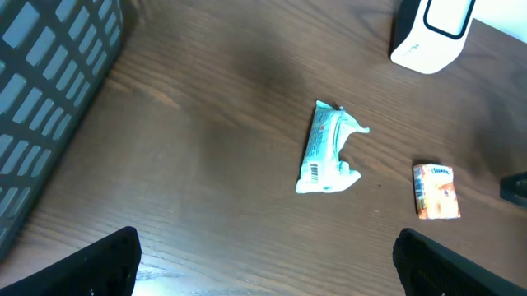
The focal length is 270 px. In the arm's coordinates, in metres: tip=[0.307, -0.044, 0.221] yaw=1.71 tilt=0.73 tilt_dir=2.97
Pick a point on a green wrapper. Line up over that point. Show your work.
Green wrapper: at (328, 152)
Spot straight below the gripper: (210, 220)
Offset right in the image ≈ 0.137 m
Offset up in the image ≈ 0.084 m
Image right, in the arm's axes = (cos(yaw), sin(yaw)) = (cos(1.71), sin(1.71)) = (-0.139, 0.990)
Image up, in the arm's axes = (-sin(yaw), cos(yaw)) = (-0.990, -0.139)
Move = offset right · image right + offset up · image up = 0.137 · (-0.139, 0.990) + 0.084 · (-0.990, -0.139) = (-0.102, 0.124) m
New position = tip + move = (0.307, -0.044) + (-0.102, 0.124) = (0.205, 0.080) m
Distance to move = √((-0.102)² + 0.124²) = 0.161 m
Lined up before moving (within 0.02 m)? 0.161 ≥ 0.02, so no
